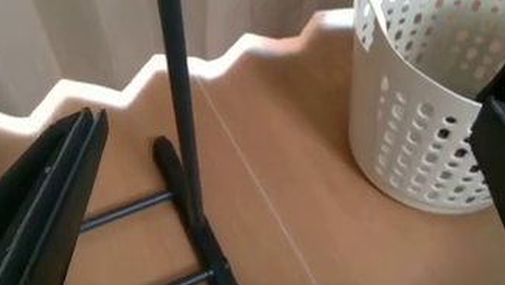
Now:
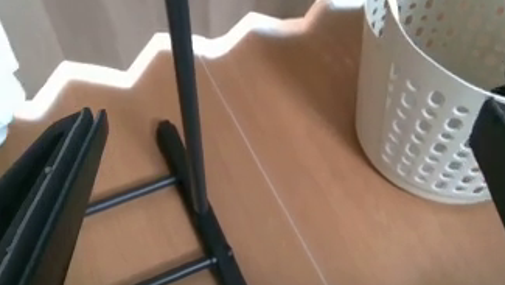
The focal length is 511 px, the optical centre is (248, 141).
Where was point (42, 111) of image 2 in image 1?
[39, 125]
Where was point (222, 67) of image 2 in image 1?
[219, 87]
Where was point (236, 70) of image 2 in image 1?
[232, 90]
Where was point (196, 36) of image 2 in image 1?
[193, 57]
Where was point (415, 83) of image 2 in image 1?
[405, 95]
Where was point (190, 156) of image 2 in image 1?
[186, 171]
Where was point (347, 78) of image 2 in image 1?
[340, 94]
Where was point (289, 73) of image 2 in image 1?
[284, 90]
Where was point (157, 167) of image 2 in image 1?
[153, 183]
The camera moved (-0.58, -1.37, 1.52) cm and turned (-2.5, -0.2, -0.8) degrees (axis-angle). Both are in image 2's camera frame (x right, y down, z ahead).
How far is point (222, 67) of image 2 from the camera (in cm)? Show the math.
Match in image 1: (219, 87)
Lens distortion: small
Corrected for the turn = (219, 87) rotated by (2.5, 0.2, 0.8) degrees = (222, 64)
Shift in y = 64 - 67 = -3 px, too small to triangulate
Estimated depth ≈ 105.8 cm
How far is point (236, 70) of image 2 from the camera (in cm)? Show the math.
Match in image 1: (232, 90)
Lens distortion: small
Corrected for the turn = (232, 90) rotated by (2.5, 0.2, 0.8) degrees = (235, 67)
Shift in y = 67 - 70 = -3 px, too small to triangulate
Estimated depth ≈ 105.3 cm
